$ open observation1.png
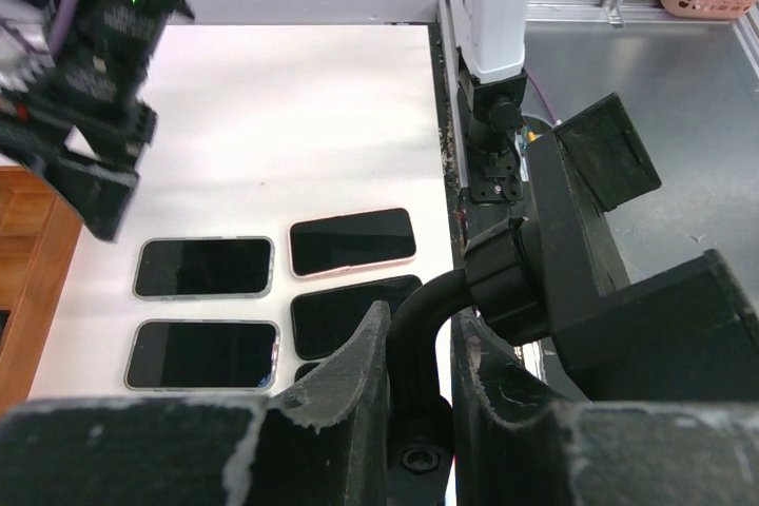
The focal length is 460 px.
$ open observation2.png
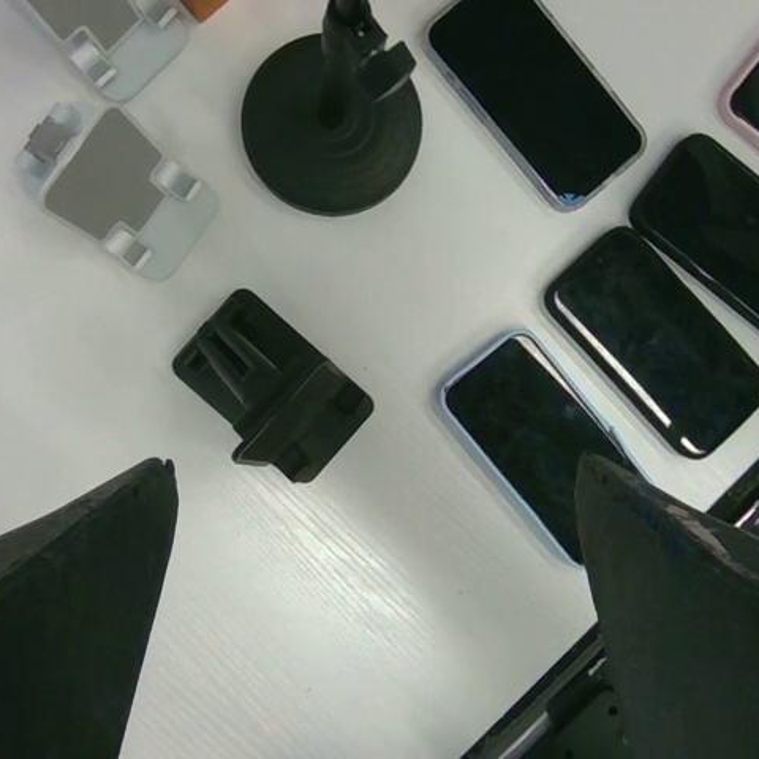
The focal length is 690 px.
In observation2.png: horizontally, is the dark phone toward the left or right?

right

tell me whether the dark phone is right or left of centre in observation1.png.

left

